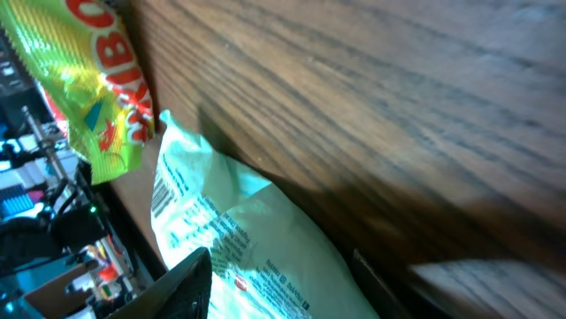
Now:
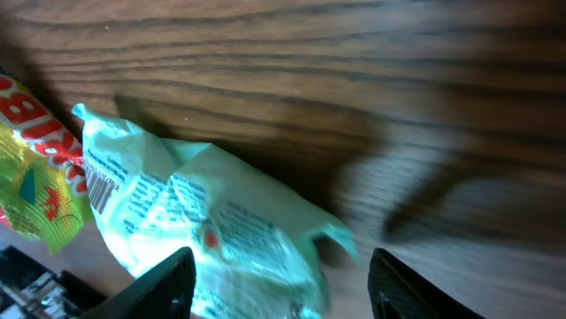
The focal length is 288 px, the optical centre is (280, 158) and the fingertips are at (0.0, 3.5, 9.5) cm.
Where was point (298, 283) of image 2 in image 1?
out of view
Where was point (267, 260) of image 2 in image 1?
out of view
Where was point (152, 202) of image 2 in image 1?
[200, 226]
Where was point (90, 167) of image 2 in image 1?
[160, 171]
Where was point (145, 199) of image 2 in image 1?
[195, 221]
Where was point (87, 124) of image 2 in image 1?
[169, 129]
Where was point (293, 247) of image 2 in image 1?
out of view
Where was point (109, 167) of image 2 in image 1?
[174, 177]
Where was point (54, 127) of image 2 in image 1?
[135, 75]
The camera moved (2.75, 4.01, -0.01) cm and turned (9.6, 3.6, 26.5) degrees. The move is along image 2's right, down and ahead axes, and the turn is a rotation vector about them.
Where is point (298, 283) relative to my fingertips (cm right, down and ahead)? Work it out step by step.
Same point in image 1: out of view, so can't triangulate
Depth: about 9.5 cm
Right of the camera = (x - centre x) * depth / focal length = (298 - 280) * 9.5 / 288 = 0.6 cm
Down from the camera = (y - centre y) * depth / focal length = (283 - 158) * 9.5 / 288 = 4.1 cm
From the fingertips = (right, down, depth) - fingertips = (0.6, 4.1, 9.5) - (0.0, 3.5, 9.5) = (0.6, 0.6, 0.0) cm
Would closing now pinch that exact spot? yes
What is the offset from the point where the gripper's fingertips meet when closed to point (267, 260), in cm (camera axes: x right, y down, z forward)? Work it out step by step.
Same point in image 1: out of view, so can't triangulate
Depth: about 9.4 cm
Right of the camera = (x - centre x) * depth / focal length = (267 - 280) * 9.4 / 288 = -0.4 cm
Down from the camera = (y - centre y) * depth / focal length = (260 - 158) * 9.4 / 288 = 3.3 cm
From the fingertips = (right, down, depth) - fingertips = (-0.4, 3.3, 9.4) - (0.0, 3.5, 9.5) = (-0.4, -0.2, -0.1) cm
Would closing now pinch that exact spot? yes
